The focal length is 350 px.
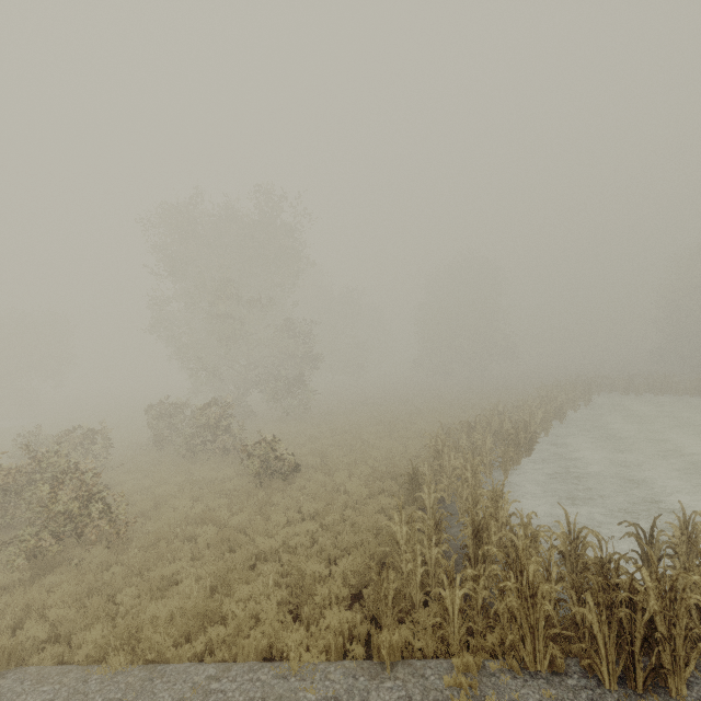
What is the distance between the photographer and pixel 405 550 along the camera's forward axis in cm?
777

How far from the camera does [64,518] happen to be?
8.53 metres

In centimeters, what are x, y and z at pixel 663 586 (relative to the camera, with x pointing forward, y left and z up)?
(532, -475, -359)

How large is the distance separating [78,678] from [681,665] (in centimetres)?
852

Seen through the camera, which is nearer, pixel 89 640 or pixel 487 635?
pixel 487 635

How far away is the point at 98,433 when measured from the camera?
1506 centimetres

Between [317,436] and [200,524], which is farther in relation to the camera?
[317,436]

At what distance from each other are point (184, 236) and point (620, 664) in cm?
2688

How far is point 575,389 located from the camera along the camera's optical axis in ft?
90.6

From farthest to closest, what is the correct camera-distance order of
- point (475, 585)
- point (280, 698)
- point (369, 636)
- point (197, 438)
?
point (197, 438), point (369, 636), point (475, 585), point (280, 698)

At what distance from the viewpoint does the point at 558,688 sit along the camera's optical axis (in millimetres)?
4750

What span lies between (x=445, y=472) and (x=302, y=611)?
7308mm

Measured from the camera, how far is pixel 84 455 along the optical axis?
15047mm

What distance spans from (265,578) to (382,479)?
249 inches

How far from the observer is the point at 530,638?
16.6 ft

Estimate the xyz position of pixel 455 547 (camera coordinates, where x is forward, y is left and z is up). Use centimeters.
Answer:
(921, -275, -517)

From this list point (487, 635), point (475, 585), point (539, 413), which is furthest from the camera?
point (539, 413)

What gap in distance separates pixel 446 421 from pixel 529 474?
26.1 ft

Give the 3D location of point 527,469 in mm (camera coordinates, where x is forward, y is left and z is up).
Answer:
(14727, -7432, -4993)

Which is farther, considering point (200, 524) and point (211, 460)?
point (211, 460)

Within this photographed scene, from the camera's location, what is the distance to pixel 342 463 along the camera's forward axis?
1490 cm
